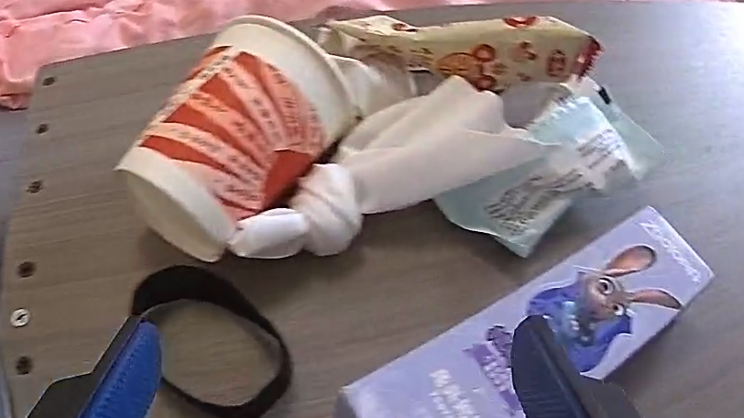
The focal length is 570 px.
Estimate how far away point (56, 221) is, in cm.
23.7
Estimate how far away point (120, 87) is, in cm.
29.8
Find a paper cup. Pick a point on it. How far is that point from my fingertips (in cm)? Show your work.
Where the fingertips would meet: pixel (335, 341), depth ≈ 13.1 cm
Paper cup: pixel (264, 104), depth ≈ 20.3 cm
Forward = object depth − fingertip depth = 20.3 − 13.1 = 7.2 cm
Right of the fingertips ≈ -2.6 cm
Down from the fingertips ≈ -6.8 cm
Total distance = √(forward² + right² + down²) = √(7.2² + (-2.6)² + (-6.8)²) = 10.2 cm
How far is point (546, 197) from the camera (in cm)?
22.9
